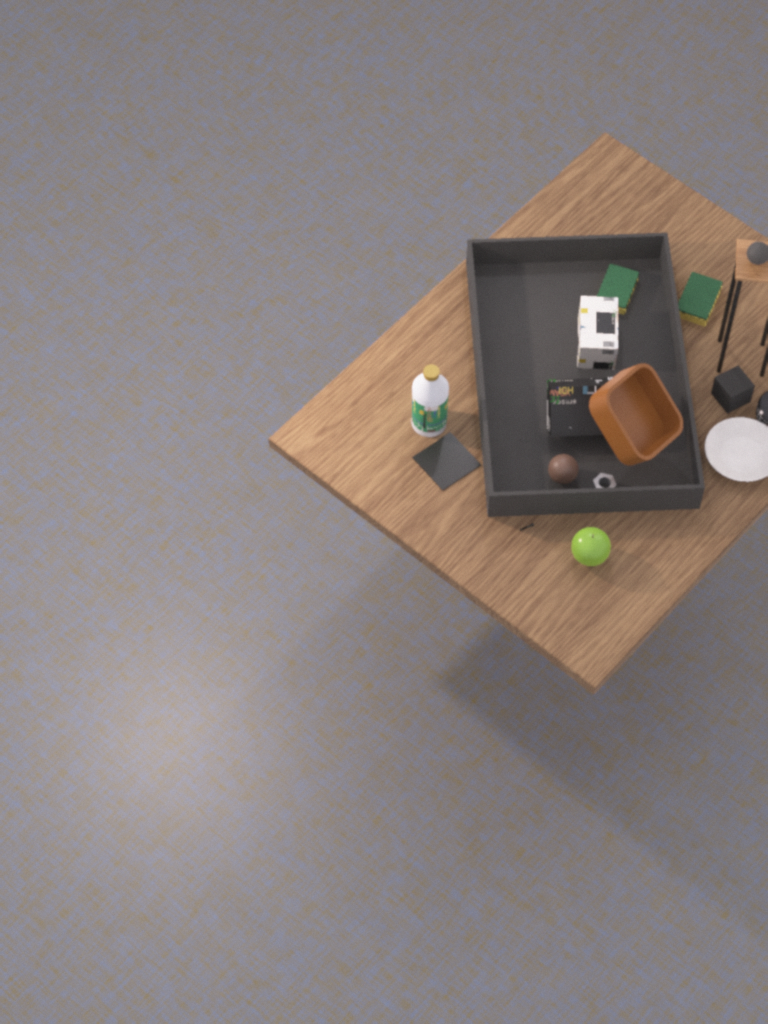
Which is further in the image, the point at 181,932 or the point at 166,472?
the point at 166,472

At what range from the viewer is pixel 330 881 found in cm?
441.0

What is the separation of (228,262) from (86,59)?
0.75m

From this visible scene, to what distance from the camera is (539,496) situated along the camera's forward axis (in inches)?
159.38

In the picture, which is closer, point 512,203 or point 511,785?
point 511,785

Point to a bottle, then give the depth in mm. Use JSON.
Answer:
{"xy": [430, 402], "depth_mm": 4094}

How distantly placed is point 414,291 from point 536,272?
2.683 feet

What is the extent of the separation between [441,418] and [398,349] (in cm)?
21.9

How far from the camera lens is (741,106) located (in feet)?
18.00

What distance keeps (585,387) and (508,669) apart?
79.4 centimetres

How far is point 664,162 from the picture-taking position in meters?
5.39

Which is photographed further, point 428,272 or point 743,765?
point 428,272

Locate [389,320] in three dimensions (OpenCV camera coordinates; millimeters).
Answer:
(13, -449, 5136)

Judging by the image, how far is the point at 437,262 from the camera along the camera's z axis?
5.22m

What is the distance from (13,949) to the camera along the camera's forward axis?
433.2cm

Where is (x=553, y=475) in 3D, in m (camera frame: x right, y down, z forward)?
(0.318, -0.068, 4.105)

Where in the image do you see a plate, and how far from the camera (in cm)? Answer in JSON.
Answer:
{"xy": [739, 449], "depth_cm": 417.9}

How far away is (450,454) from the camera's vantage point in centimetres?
417.1

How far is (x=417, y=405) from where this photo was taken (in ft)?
13.52
